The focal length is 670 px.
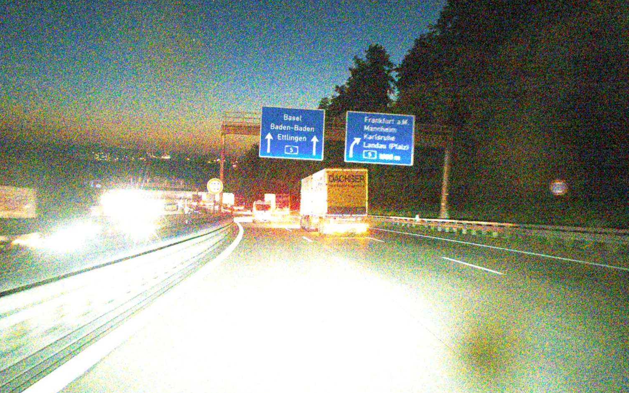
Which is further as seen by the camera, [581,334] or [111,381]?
[581,334]

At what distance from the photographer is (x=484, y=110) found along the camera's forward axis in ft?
212

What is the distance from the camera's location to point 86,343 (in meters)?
7.90

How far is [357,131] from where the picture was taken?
55.7 m

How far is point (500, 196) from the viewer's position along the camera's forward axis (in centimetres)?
4860

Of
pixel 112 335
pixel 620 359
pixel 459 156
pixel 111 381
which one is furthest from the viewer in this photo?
pixel 459 156

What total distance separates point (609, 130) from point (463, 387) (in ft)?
111

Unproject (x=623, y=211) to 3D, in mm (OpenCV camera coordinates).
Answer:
(14535, 679, 31640)

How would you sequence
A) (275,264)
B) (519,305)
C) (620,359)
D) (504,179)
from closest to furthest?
(620,359), (519,305), (275,264), (504,179)

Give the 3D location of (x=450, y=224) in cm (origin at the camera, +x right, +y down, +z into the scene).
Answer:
(1002, 196, 4959)

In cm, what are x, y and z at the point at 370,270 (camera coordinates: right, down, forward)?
(149, 187, 1763)

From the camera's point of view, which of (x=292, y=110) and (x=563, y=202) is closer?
(x=563, y=202)

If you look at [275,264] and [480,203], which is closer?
[275,264]

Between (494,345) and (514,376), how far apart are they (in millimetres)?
1470

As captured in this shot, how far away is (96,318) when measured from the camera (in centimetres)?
963

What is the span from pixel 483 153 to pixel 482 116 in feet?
13.0

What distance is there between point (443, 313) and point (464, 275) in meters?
6.38

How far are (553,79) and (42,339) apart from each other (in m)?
59.1

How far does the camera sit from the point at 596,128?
39.1m

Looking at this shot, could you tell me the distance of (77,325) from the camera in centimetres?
896

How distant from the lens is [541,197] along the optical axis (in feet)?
134

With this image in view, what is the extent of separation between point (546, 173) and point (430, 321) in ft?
109

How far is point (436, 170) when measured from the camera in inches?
2818
